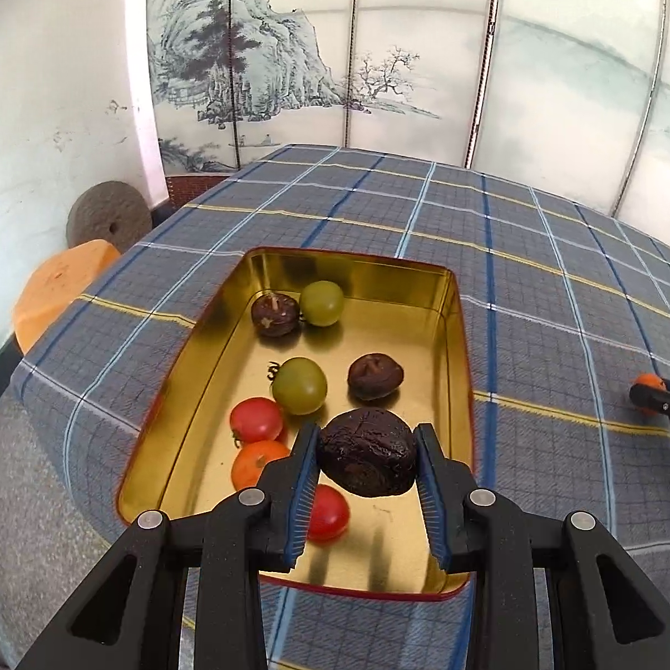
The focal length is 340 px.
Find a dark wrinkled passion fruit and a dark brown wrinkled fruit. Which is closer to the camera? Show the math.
Dark wrinkled passion fruit: at (275, 311), depth ≈ 25.5 cm
Dark brown wrinkled fruit: at (364, 449), depth ≈ 10.0 cm
Depths: 10.0 < 25.5
Answer: dark brown wrinkled fruit
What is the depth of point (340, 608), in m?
0.146
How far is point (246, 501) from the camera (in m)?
0.072
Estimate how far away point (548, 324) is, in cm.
30.2
